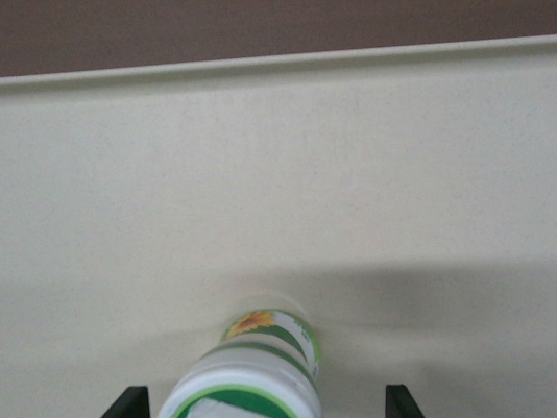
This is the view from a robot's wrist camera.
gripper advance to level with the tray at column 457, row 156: 0.05 metres
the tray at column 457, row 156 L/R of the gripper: right
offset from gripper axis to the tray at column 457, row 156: 0.09 metres to the right and 0.09 metres up
